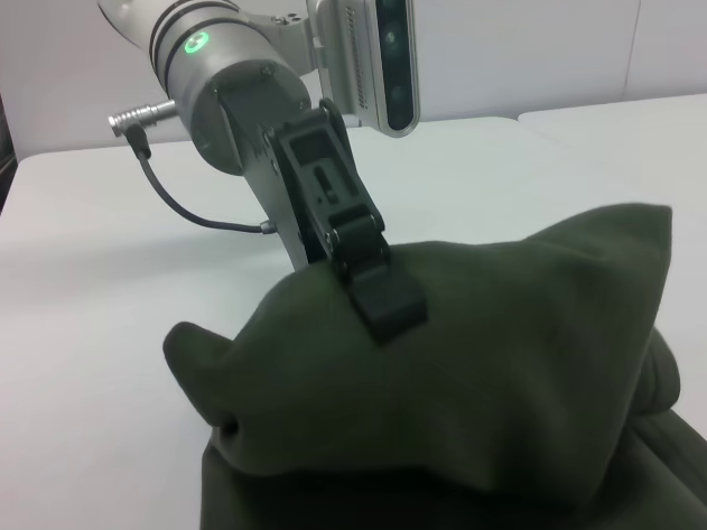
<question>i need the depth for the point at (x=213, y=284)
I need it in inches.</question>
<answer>Approximately 20 in</answer>
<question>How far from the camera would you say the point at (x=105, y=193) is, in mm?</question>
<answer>Approximately 678 mm</answer>
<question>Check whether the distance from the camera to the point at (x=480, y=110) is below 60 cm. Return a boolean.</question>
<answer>False</answer>
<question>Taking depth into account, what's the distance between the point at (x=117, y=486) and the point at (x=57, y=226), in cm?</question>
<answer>Approximately 34 cm</answer>
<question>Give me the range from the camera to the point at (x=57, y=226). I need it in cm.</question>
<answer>Approximately 61 cm</answer>
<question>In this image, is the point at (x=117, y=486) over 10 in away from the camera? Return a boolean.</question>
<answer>True</answer>
